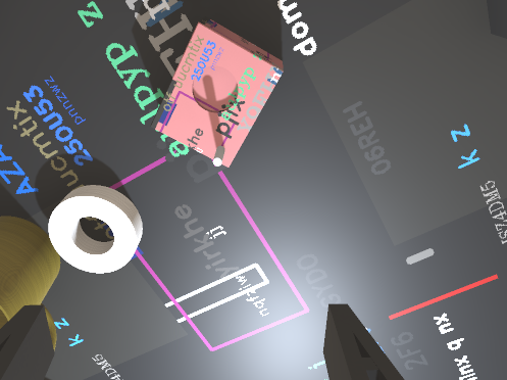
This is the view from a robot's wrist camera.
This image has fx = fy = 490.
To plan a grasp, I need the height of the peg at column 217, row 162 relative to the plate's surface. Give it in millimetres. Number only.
21

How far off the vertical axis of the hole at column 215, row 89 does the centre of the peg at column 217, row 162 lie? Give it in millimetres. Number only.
37

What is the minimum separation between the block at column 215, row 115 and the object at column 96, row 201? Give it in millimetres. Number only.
70

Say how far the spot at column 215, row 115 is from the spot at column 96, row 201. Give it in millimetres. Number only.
110

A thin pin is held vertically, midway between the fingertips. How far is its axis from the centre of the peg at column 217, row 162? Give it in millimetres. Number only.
29

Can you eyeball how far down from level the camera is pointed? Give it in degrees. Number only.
66

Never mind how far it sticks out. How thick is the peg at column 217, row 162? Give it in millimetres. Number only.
5

